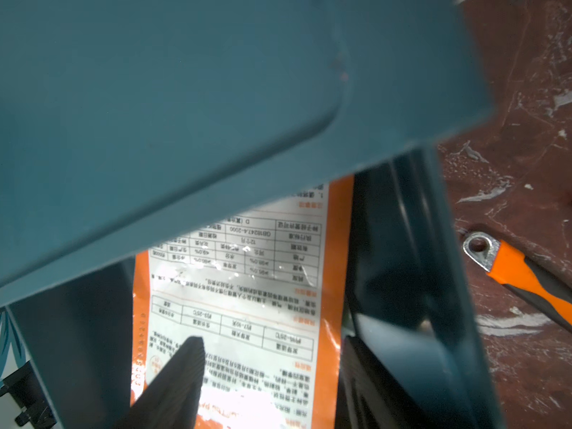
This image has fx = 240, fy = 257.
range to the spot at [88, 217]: 57mm.
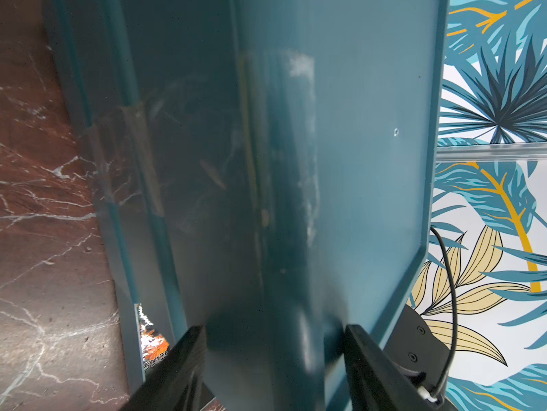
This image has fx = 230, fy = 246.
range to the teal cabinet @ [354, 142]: 85mm.
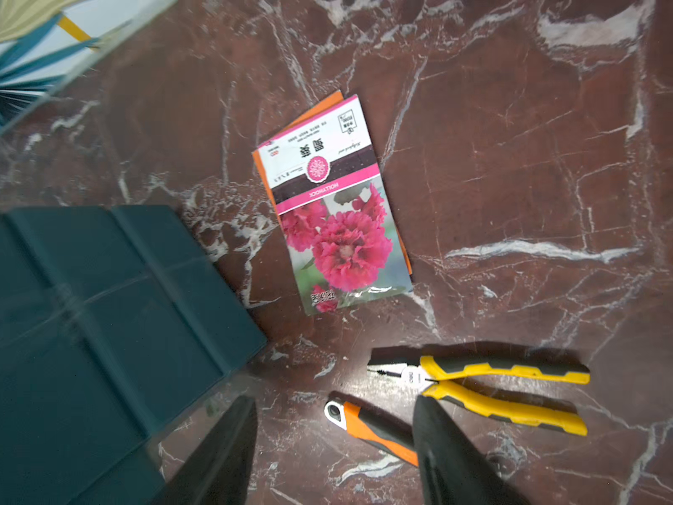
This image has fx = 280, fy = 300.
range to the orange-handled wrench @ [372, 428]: 291mm.
